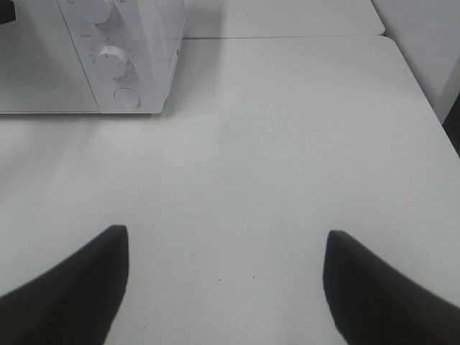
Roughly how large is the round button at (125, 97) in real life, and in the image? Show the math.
Physical span: about 3.6 cm
Endpoints: (114, 97), (139, 97)
Span in pixels = 139 - 114 = 25 px
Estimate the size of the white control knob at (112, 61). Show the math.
Physical span: about 4.0 cm
Endpoints: (102, 73), (123, 51)
Span in pixels = sqrt((123 - 102)^2 + (73 - 51)^2) = 30 px
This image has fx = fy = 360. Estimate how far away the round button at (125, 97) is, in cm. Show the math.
Distance from the camera = focal length * physical span / span in pixels = 360 * 3.6 / 25 = 51.8 cm
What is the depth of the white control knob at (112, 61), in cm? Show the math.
Distance from the camera = focal length * physical span / span in pixels = 360 * 4.0 / 30 = 48.0 cm
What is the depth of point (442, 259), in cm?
36.7
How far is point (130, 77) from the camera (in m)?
0.488
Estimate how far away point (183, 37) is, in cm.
69.7
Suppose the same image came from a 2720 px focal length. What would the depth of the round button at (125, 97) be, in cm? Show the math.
Distance from the camera = focal length * physical span / span in pixels = 2720 * 3.6 / 25 = 391.7 cm
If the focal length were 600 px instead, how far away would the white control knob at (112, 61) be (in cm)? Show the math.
Distance from the camera = focal length * physical span / span in pixels = 600 * 4.0 / 30 = 80.0 cm
